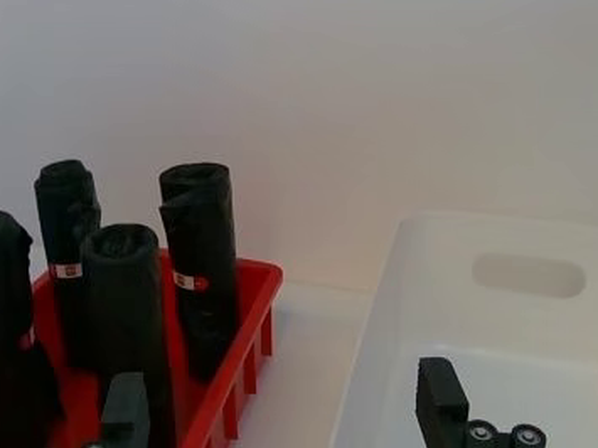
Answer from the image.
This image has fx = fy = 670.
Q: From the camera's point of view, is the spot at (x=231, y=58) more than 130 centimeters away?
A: no
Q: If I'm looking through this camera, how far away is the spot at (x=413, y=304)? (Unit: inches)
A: Close to 20.3 inches.
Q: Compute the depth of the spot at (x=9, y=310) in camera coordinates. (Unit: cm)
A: About 37.0 centimeters.
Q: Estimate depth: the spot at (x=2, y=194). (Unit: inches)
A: That's 26.5 inches.
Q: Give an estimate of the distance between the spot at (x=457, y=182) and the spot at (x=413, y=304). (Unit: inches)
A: Straight line: 4.3 inches.
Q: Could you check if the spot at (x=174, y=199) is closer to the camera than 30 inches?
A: yes
